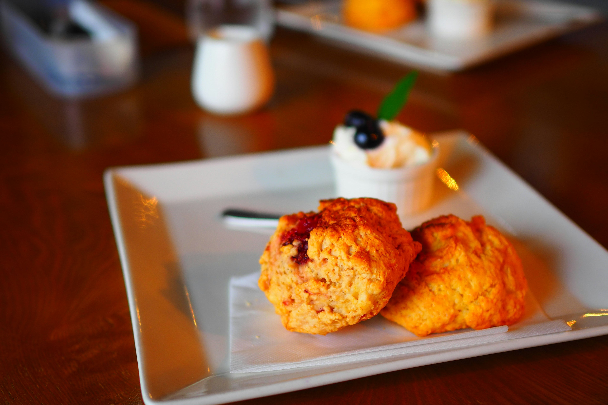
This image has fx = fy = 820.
Q1. how wide would u say the golden brown scone seen at 335,263 is
Answer in inches. Just the number.
A1. 2.8

Q2. What is the true length of the small white ramekin seen at 388,183, not its size in pixels in inches? Just the number.
A2. 2.3

Q3. closest to cam between the green mint leaf and the white ceramic creamer?
A3. green mint leaf

